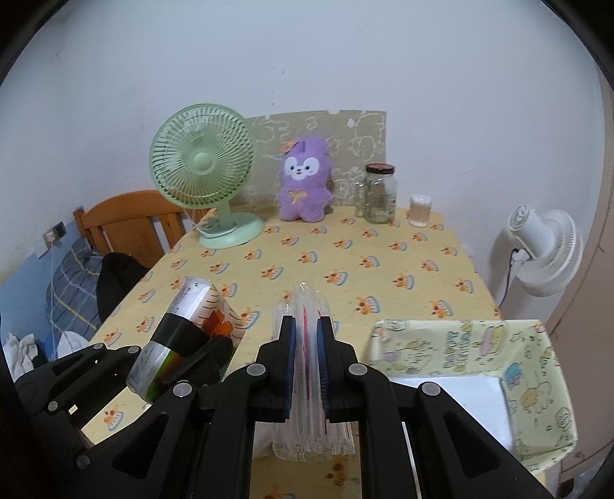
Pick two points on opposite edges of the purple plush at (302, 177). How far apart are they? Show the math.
True span: about 11.9 cm
Edges: (280, 176), (327, 180)
Span in pixels = sqrt((327 - 280)^2 + (180 - 176)^2) = 47 px
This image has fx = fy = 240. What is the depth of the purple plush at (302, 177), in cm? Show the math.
Depth = focal length * true span / span in pixels = 240 * 11.9 / 47 = 60.8 cm
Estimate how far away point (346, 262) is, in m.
0.436
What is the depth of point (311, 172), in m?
0.546
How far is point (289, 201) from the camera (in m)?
0.577
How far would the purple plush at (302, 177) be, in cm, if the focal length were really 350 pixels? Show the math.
Depth = focal length * true span / span in pixels = 350 * 11.9 / 47 = 88.6 cm
